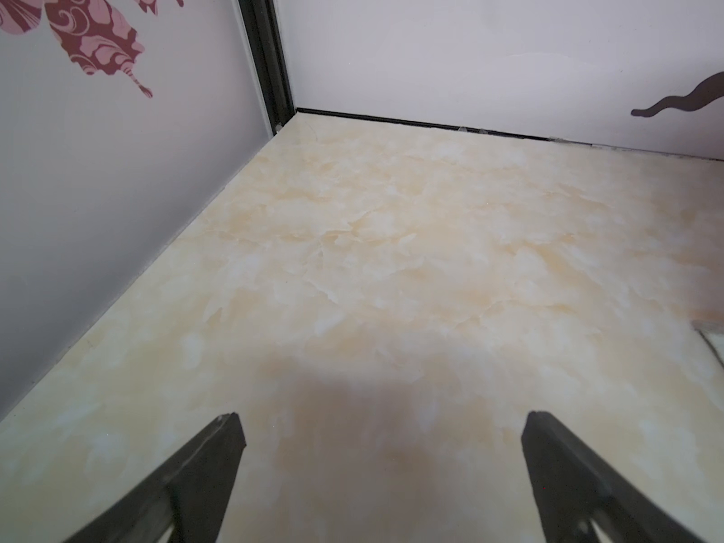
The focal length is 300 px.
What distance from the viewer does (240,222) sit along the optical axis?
27.8cm

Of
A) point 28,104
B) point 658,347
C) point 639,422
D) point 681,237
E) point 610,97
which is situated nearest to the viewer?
point 639,422

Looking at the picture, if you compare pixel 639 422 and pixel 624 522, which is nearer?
pixel 624 522

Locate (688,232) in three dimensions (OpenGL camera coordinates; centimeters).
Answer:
(28.5, 3.1, -24.7)

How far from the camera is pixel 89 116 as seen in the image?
244mm

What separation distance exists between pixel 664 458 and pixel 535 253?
13.8 cm

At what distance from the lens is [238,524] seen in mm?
147

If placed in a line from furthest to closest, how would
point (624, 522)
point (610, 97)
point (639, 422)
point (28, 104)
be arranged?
point (610, 97)
point (28, 104)
point (639, 422)
point (624, 522)

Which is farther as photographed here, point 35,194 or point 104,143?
point 104,143

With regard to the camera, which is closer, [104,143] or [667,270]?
[667,270]

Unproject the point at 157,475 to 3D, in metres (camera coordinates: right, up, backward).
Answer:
(-0.046, -0.044, -0.074)

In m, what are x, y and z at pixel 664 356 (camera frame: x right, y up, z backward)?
(0.191, -0.050, -0.182)

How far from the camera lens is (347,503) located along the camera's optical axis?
5.85 inches

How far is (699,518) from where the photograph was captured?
136mm

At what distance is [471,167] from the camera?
1.053 ft

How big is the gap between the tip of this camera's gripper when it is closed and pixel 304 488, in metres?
0.084

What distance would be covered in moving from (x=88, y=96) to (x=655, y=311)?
44.4 centimetres

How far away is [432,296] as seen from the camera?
0.220 meters

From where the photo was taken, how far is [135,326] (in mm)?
216

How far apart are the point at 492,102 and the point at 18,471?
50.4 cm

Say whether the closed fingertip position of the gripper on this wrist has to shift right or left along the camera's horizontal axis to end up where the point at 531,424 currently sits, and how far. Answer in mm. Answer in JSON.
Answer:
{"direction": "right", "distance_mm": 43}

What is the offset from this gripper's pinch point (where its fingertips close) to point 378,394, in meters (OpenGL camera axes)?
(0.005, -0.020, -0.082)

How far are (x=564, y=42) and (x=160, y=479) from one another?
1.526 ft

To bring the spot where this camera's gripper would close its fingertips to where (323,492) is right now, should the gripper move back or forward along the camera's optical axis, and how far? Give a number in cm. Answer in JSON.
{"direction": "forward", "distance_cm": 5.6}

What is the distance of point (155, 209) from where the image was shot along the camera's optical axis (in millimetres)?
308

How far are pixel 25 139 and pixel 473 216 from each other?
1.093 ft

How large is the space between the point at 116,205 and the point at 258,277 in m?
0.151
